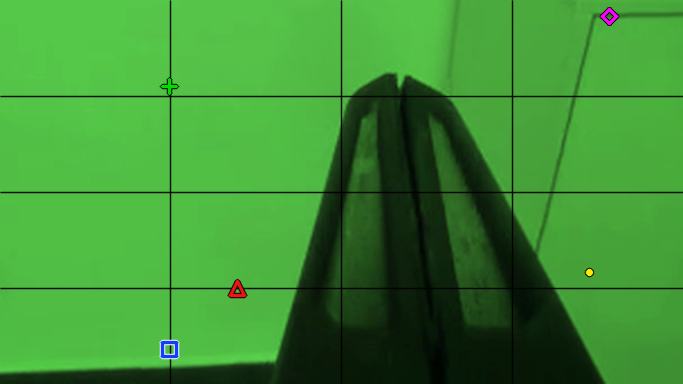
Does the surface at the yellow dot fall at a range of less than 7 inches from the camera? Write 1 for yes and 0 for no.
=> 0
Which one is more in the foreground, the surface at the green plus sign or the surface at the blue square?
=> the surface at the green plus sign
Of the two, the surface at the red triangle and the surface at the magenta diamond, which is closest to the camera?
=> the surface at the magenta diamond
